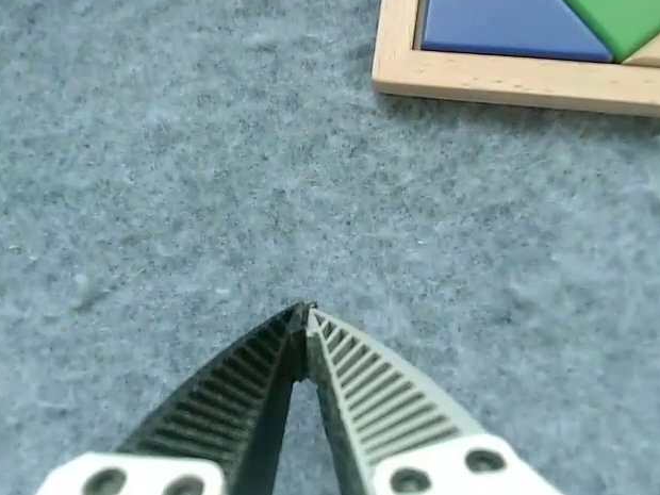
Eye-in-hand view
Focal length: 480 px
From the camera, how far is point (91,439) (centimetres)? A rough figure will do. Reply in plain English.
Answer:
In this image, the depth of point (91,439) is roughly 14cm.
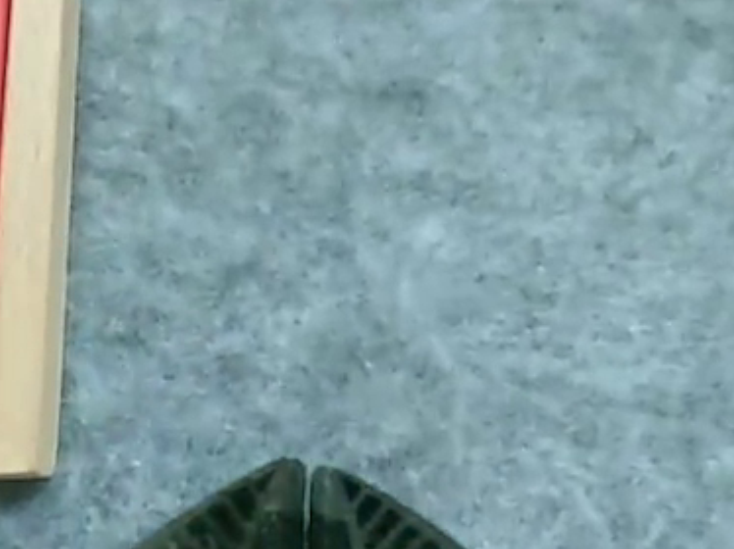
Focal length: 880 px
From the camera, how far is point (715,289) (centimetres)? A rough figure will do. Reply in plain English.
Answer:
In this image, the depth of point (715,289) is roughly 15cm.
